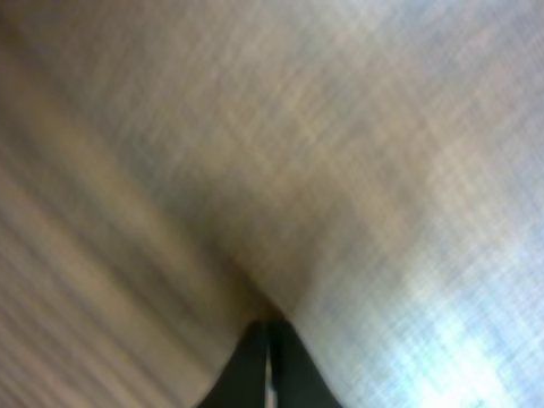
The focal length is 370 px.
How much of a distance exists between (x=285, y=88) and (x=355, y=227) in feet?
0.112

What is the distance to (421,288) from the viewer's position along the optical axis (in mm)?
85

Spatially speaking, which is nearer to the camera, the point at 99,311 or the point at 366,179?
the point at 366,179

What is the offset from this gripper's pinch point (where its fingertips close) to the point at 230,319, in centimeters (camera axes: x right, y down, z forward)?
(-1.1, -0.4, 0.2)

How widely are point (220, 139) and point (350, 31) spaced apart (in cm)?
3.5

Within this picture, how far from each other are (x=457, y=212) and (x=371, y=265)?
0.022 m

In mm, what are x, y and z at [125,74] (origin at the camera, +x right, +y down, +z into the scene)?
(-33, -29, 82)

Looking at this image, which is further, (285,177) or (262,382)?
(285,177)

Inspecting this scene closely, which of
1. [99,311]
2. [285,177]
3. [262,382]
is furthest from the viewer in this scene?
[99,311]

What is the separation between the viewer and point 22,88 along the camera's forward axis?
0.289ft

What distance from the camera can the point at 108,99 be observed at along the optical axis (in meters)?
0.085

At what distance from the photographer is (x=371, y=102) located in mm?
75

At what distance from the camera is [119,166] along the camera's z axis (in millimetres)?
89

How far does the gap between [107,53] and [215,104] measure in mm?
27

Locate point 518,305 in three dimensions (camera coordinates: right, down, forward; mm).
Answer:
(55, 23, 82)

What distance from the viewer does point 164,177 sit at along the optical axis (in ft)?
0.289

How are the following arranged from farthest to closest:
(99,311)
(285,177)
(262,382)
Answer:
(99,311) → (285,177) → (262,382)

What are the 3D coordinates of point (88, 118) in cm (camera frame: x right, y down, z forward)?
(-4.4, -2.0, 8.7)

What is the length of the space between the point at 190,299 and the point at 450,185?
69mm

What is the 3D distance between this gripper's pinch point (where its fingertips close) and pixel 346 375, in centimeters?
2.2

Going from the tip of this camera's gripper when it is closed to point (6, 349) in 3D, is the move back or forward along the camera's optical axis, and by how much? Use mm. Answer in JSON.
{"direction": "forward", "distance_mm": 21}

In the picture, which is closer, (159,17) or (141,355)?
(159,17)

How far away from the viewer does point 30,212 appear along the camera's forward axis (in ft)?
0.323

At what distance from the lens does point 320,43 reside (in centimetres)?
7.3

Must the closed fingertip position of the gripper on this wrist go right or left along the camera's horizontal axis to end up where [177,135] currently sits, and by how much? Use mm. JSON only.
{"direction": "left", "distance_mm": 22}

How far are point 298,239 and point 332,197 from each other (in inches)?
0.51

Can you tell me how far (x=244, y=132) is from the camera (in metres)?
0.081
